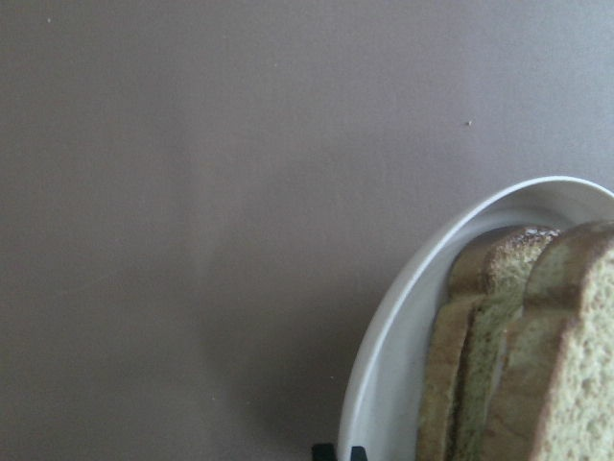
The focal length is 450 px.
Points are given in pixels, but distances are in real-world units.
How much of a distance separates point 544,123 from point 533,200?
3.84 inches

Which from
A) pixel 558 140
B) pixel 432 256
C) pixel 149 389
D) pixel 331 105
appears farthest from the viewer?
pixel 558 140

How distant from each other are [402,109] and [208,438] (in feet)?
0.584

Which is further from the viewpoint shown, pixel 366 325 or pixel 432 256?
pixel 366 325

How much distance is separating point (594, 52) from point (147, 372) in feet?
1.002

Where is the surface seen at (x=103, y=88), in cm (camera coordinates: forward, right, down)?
(17.7, -8.1, -5.7)

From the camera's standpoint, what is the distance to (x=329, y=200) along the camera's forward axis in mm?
210

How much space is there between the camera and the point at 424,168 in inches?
8.99

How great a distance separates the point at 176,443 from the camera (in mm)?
187

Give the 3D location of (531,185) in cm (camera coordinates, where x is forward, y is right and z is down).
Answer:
(17.6, 8.9, -1.9)

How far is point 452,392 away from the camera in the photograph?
0.158 m

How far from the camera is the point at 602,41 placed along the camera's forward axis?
27.2 centimetres

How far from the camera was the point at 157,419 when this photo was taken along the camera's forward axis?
185mm

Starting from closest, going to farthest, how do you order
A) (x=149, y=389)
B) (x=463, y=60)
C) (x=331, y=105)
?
(x=149, y=389), (x=331, y=105), (x=463, y=60)

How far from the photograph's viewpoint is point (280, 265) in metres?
0.202

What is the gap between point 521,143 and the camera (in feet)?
0.821

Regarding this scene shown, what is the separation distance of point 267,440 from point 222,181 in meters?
0.117

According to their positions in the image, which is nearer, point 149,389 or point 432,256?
point 432,256

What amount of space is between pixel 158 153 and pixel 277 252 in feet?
0.216

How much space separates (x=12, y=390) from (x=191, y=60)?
5.79 inches

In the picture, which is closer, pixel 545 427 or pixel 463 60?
pixel 545 427

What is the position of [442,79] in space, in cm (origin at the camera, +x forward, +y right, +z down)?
(23.2, 7.0, -8.0)

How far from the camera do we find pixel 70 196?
0.567 ft
